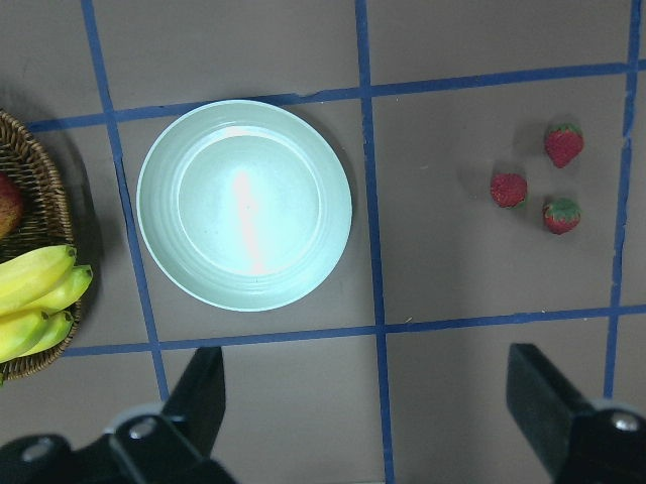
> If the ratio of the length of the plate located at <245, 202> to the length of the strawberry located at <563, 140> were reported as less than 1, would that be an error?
yes
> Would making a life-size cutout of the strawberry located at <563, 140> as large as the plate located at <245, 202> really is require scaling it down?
no
